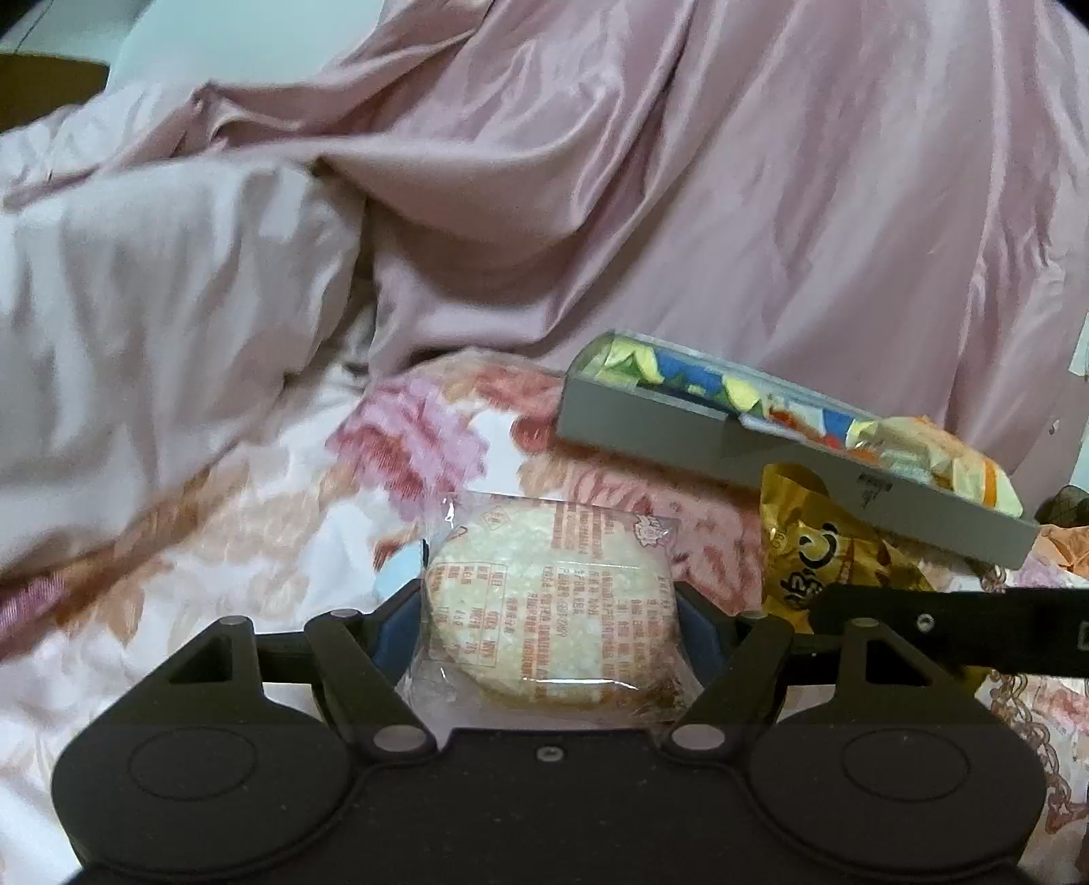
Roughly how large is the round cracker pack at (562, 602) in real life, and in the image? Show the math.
Physical size: about 6.4 cm
Opposite edges: (427, 591), (675, 612)
Size in the image = sqrt((675 - 427)^2 + (612 - 591)^2) = 249 px
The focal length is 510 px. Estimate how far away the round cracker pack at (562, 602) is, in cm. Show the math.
Depth = focal length * physical size / size in the image = 510 * 6.4 / 249 = 13.1 cm
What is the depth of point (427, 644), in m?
0.12
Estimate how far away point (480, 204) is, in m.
0.34
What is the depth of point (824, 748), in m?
0.05
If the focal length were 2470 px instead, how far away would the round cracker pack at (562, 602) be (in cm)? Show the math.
Depth = focal length * physical size / size in the image = 2470 * 6.4 / 249 = 63.5 cm
